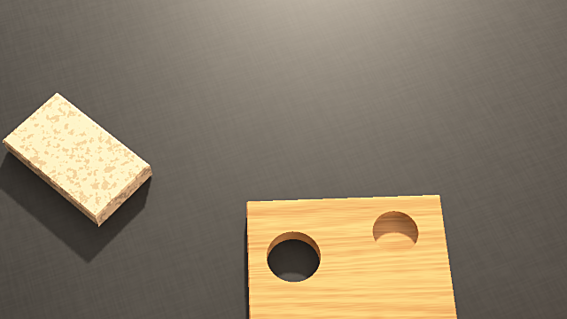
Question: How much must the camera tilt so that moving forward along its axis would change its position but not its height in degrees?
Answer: 62

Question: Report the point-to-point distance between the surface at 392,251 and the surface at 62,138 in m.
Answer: 0.16

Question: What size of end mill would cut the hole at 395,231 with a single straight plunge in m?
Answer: 0.02

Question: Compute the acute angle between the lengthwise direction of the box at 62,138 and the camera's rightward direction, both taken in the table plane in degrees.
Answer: 40

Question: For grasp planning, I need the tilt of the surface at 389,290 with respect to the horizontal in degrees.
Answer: 0

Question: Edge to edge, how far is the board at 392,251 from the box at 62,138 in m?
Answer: 0.05

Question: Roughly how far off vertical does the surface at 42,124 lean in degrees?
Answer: 90

